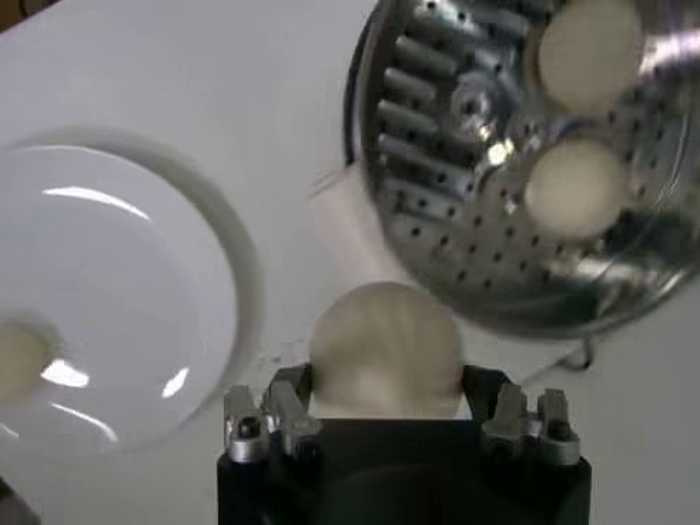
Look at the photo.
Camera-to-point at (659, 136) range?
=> About 0.383 m
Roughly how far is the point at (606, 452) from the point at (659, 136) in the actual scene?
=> About 0.436 m
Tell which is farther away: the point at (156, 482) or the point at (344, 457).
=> The point at (156, 482)
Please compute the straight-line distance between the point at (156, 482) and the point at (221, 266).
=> About 0.281 m
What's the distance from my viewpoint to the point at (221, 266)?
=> About 0.487 m
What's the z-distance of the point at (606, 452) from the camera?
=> About 0.614 m
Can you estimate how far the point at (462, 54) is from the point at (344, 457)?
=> About 0.311 m
